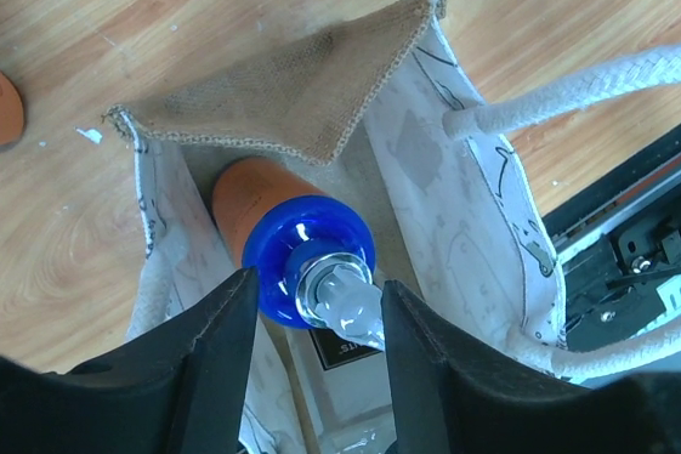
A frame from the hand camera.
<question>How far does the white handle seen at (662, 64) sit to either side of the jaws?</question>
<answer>right 8.4 cm</answer>
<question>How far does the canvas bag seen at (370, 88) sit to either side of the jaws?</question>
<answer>right 1.6 cm</answer>
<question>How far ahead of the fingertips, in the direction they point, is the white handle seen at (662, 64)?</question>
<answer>2.4 cm</answer>
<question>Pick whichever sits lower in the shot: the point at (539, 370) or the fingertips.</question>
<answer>the point at (539, 370)</answer>
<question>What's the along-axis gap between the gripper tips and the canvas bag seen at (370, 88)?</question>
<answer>5.7 cm</answer>
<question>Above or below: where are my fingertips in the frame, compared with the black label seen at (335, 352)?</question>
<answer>above</answer>
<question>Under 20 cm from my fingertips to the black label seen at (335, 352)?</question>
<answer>yes</answer>
